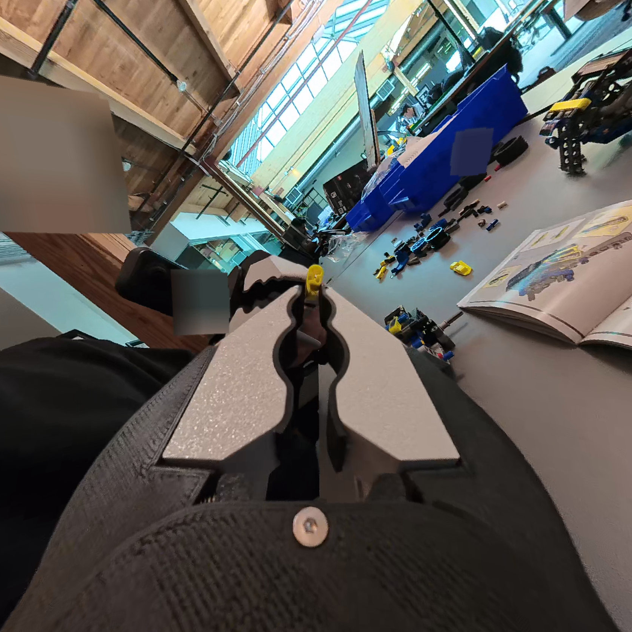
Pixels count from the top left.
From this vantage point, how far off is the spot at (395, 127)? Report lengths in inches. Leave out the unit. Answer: 187.9
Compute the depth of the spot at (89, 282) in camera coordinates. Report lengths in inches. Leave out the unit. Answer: 36.1
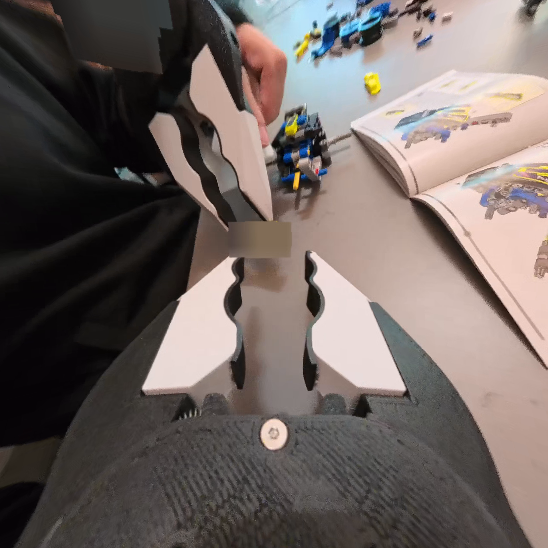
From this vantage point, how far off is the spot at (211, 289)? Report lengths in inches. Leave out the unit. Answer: 3.9
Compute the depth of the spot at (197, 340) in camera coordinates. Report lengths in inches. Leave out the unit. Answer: 3.0
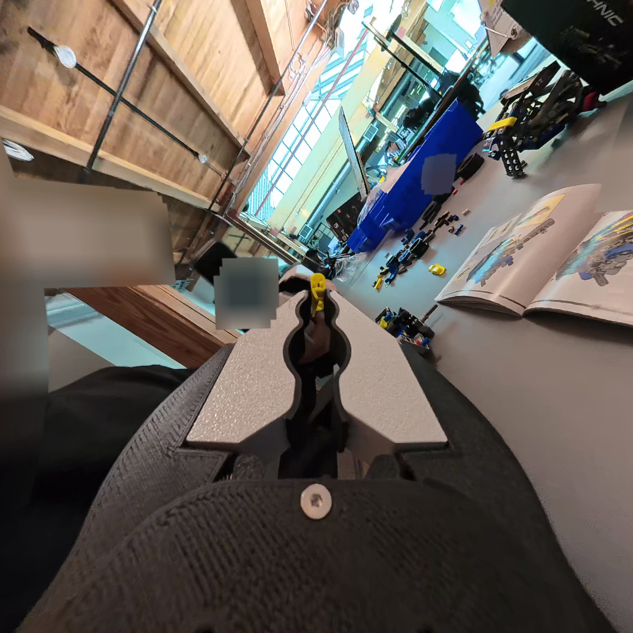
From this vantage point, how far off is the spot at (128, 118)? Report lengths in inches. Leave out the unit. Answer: 112.6
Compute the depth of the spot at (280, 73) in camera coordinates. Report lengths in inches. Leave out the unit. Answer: 169.0
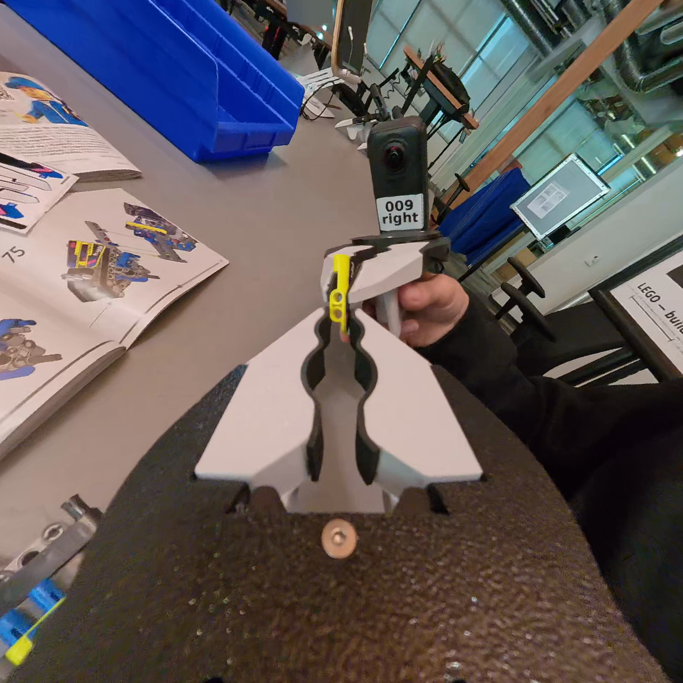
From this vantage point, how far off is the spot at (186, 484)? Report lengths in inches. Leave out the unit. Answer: 2.4
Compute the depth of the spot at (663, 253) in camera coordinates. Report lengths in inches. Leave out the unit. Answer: 18.1
